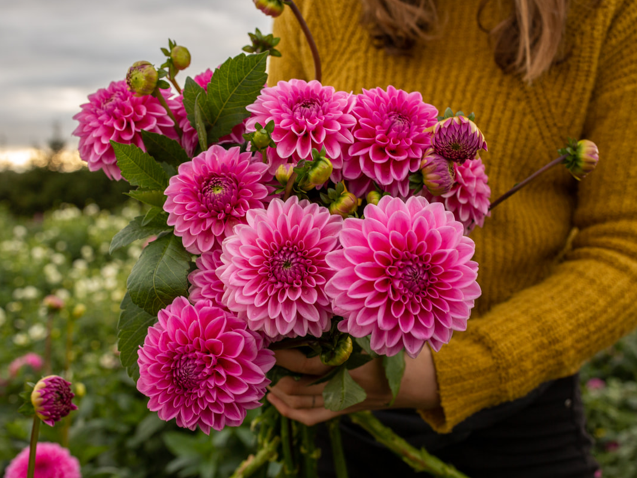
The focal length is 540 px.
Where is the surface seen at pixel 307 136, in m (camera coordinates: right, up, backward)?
(-0.01, 0.10, -0.54)

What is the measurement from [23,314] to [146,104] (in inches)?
129

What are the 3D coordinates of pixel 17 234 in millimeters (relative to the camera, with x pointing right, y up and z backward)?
(-3147, 50, -5709)

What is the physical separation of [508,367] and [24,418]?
1516 mm

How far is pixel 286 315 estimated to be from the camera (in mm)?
490

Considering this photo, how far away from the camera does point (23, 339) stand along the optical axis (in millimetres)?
2646

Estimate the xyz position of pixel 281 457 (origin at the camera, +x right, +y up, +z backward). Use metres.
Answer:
(-0.06, -0.36, -0.89)

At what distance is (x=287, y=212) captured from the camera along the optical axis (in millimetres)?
510

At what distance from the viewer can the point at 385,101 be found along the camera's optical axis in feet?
1.89

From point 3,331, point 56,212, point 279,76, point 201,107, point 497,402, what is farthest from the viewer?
point 56,212

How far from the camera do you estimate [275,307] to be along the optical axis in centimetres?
49

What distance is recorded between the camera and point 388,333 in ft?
1.59

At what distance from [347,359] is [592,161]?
1.19 ft

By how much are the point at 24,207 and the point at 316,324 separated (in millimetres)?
9595

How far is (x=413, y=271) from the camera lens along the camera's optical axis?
1.56ft

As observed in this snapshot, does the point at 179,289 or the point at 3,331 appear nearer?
the point at 179,289

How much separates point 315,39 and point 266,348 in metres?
0.74

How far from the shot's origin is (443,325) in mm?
485

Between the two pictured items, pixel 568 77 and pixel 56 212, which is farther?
pixel 56 212

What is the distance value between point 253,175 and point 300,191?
0.06 metres

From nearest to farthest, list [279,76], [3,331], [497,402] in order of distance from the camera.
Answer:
[497,402] < [279,76] < [3,331]

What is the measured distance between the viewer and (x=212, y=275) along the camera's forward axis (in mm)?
564

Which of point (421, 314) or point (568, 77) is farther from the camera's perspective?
point (568, 77)
